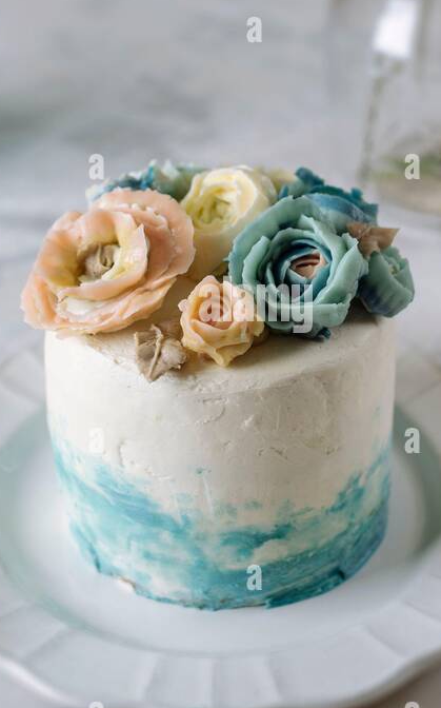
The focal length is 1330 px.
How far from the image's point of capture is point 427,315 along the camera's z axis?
99 cm

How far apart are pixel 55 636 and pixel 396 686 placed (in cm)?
17

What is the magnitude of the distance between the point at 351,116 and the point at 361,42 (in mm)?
66

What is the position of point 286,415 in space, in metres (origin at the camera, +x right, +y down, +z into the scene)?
(0.03, 0.03, 0.66)

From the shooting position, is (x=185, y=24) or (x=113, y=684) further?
(x=185, y=24)

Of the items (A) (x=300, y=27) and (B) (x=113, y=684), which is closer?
(B) (x=113, y=684)

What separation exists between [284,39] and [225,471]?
2.66ft

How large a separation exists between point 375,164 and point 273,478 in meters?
0.48

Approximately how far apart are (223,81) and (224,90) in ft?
0.06

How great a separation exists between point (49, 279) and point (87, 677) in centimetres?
20

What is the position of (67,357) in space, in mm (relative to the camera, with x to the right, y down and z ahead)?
(-78, 2, 683)

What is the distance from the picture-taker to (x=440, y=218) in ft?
3.54

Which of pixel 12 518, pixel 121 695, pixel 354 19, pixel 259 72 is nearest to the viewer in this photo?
pixel 121 695

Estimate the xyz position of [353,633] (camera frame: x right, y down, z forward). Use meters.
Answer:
(0.07, 0.14, 0.67)

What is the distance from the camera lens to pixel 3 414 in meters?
0.83

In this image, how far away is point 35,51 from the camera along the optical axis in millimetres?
1380

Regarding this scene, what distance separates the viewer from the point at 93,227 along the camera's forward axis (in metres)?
0.68

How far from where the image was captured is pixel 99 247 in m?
0.68

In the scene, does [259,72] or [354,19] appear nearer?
[354,19]

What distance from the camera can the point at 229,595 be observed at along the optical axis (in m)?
0.71

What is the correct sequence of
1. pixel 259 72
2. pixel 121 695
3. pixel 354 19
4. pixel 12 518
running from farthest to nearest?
pixel 259 72
pixel 354 19
pixel 12 518
pixel 121 695

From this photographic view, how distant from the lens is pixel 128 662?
2.15ft

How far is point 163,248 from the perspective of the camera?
66 centimetres
